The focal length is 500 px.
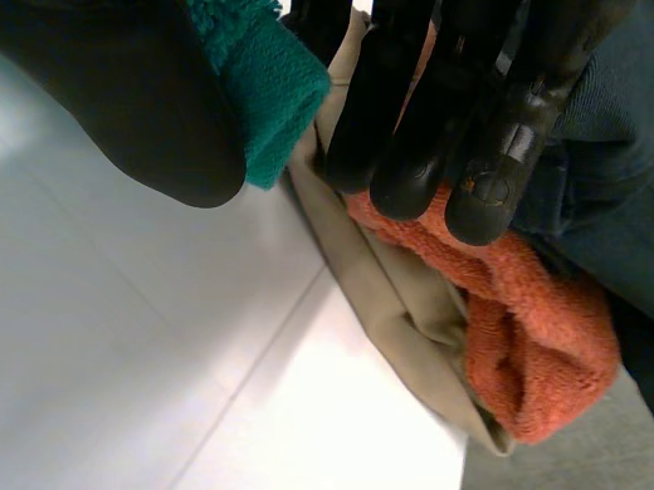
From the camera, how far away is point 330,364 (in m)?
0.217

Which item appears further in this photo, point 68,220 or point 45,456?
point 68,220

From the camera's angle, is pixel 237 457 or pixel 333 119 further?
pixel 333 119

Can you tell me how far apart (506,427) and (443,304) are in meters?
0.068

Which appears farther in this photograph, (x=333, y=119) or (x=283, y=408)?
(x=333, y=119)

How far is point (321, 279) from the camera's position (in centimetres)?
23.6

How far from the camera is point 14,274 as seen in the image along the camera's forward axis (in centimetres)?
13.7

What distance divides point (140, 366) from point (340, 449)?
0.092 metres

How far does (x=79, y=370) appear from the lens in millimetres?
140

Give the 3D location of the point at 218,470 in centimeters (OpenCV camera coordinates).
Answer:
(-3.5, 7.2, 15.9)

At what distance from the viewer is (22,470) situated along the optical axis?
121 mm

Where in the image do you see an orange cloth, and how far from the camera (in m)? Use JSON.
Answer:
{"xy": [537, 310], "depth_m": 0.195}

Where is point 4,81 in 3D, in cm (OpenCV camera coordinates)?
(-10.4, -5.3, 15.7)

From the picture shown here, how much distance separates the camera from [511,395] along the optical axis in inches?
9.27

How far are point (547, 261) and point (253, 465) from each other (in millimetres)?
134

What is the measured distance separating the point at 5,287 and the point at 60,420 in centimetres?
3.9

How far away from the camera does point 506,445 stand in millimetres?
256

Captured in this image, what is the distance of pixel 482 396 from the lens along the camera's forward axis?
0.246 m
